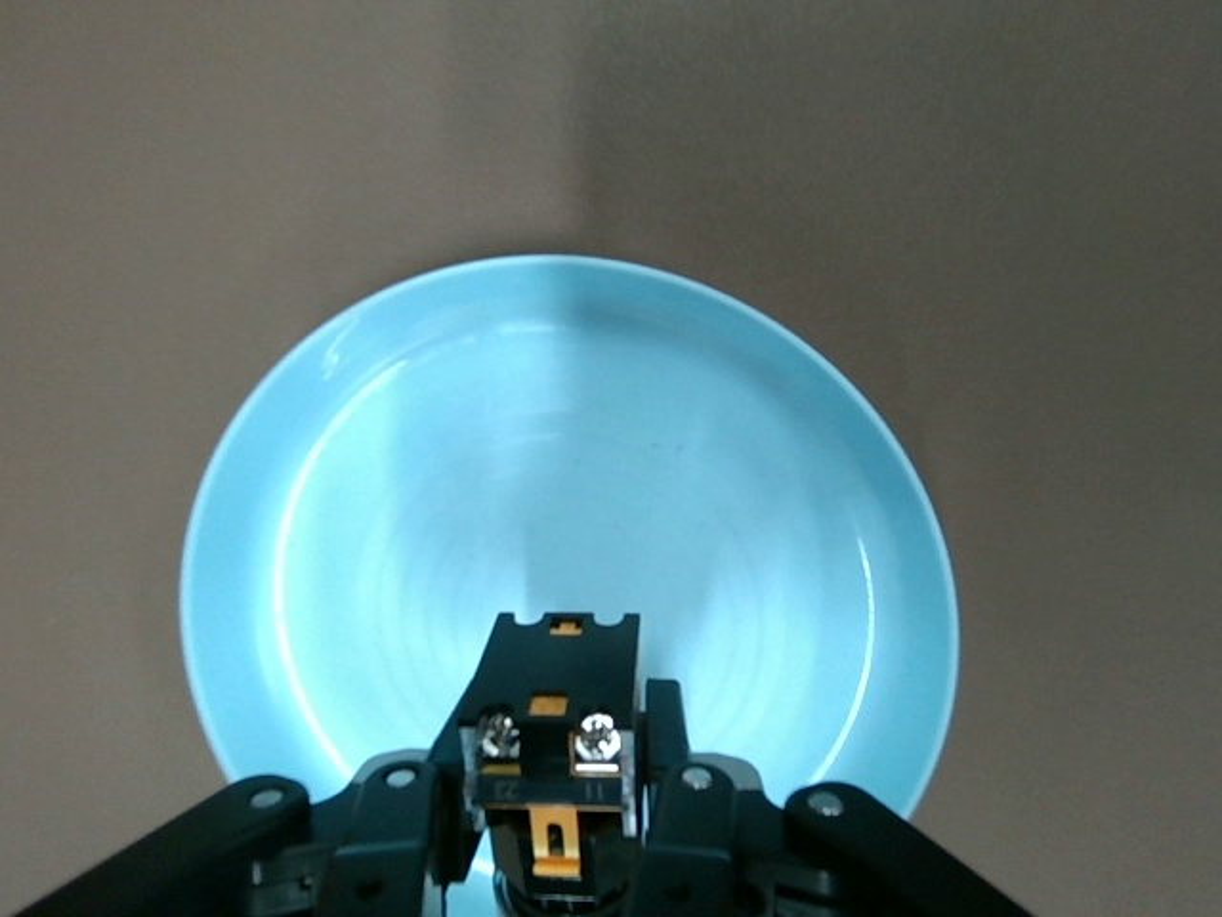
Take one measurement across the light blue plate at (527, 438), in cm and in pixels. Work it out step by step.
Real size ~ 17.3 cm
Edges: (191, 520), (941, 540)
Apparent size = sqrt((941 - 191)**2 + (540 - 520)**2) = 750 px
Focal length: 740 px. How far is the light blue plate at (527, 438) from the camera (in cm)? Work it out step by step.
Depth = focal length * real size / apparent size = 740 * 17.3 / 750 = 17.1 cm
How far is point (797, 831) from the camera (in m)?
0.11
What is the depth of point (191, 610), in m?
0.18
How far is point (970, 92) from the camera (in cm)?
16.1
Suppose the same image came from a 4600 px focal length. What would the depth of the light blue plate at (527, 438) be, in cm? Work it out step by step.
Depth = focal length * real size / apparent size = 4600 * 17.3 / 750 = 106.1 cm
